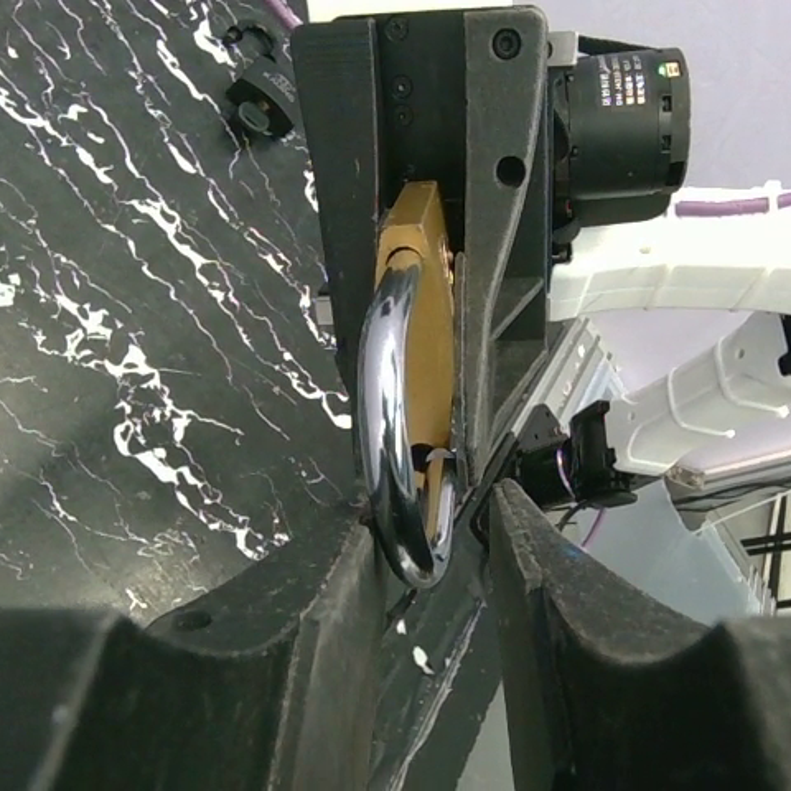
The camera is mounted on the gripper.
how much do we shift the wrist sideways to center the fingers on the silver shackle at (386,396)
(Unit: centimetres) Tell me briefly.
For the silver shackle at (386,396): 0.8 cm to the left.
